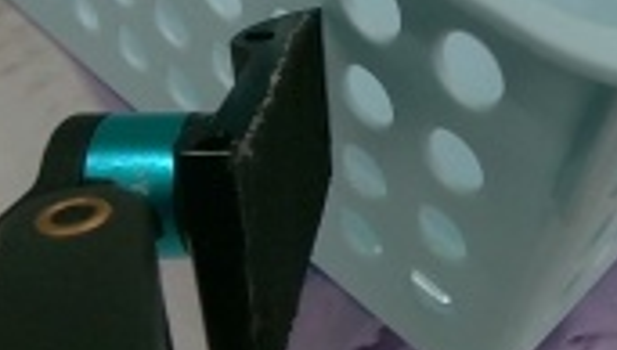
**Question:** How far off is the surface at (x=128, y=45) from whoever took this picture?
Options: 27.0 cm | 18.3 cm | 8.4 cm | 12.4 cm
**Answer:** 18.3 cm

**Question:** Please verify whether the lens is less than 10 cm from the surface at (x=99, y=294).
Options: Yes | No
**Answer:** Yes

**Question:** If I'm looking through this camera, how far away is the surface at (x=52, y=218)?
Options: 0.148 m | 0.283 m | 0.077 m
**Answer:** 0.077 m

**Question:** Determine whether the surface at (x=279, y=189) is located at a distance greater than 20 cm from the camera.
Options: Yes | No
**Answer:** No

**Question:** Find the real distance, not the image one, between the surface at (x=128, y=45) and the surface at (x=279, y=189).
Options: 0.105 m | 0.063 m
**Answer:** 0.105 m

